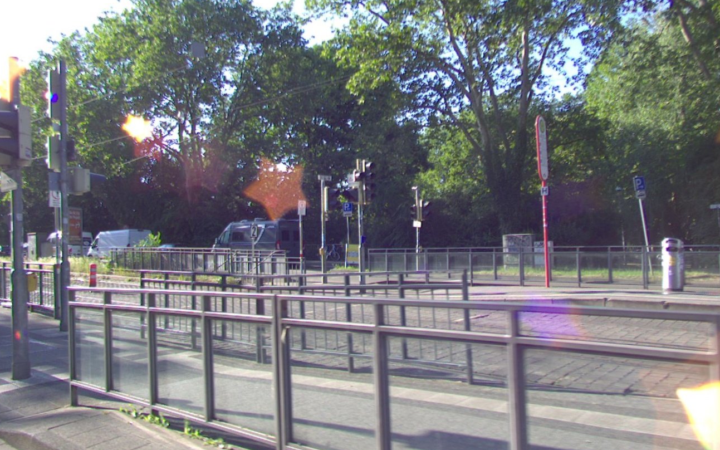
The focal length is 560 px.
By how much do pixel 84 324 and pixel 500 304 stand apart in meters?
8.41

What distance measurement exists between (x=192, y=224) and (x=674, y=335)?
3886 cm

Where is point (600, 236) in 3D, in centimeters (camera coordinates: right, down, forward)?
(1208, 60, 2847)

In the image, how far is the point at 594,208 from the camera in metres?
27.5

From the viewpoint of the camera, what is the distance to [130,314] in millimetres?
12341

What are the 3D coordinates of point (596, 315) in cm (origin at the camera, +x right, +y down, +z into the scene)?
(438, 163, 1046)

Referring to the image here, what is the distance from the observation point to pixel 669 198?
4033cm

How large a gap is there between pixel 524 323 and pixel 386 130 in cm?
2171

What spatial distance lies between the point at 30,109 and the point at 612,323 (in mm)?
46867

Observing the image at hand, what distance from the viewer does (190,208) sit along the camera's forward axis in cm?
4359

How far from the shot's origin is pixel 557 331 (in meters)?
8.98

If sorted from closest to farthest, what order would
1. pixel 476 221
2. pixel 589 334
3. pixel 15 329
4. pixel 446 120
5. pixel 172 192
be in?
1. pixel 589 334
2. pixel 15 329
3. pixel 476 221
4. pixel 446 120
5. pixel 172 192

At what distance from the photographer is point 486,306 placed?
468 inches

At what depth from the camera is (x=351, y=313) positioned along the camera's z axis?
1167 cm

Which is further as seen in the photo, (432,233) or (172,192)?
(172,192)

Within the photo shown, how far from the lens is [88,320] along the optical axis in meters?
11.4

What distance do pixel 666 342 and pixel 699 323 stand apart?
1.84 meters

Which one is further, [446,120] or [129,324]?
[446,120]

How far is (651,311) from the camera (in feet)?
32.5

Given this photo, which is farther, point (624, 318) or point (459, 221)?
point (459, 221)

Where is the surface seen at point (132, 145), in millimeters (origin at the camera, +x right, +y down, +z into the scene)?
(-15996, -5423, 38497)

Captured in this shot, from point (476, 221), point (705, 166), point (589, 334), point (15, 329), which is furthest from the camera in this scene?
point (476, 221)

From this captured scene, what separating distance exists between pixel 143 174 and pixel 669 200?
1624 inches
